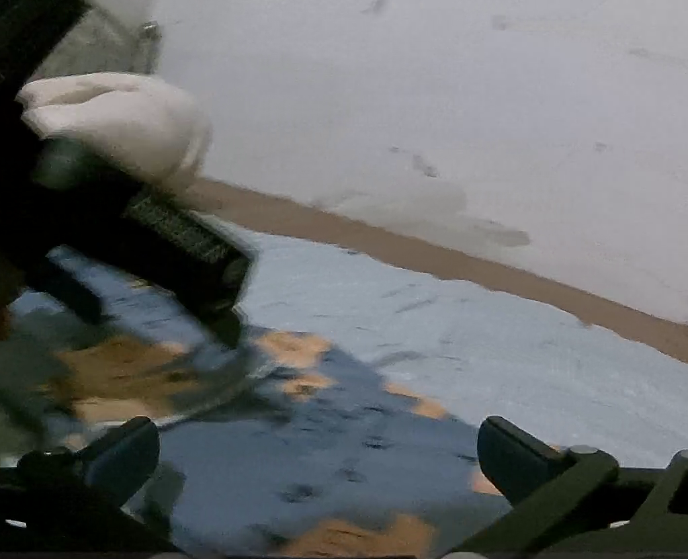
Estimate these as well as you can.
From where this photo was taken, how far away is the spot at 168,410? Around 0.219 m.
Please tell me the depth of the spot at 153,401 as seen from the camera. Around 0.223 m.
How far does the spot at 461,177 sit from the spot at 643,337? Estimated: 0.716 m.
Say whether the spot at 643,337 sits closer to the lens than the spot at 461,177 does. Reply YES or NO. YES.
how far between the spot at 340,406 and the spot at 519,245 They're about 1.242 m apart.
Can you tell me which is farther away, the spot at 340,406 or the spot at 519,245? The spot at 519,245 lies farther out.
